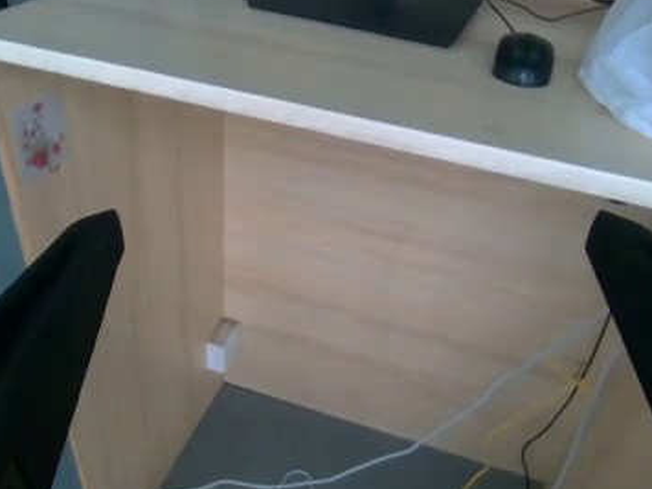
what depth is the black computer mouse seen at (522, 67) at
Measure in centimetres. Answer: 53
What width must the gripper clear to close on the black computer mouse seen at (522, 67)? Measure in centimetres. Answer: 5
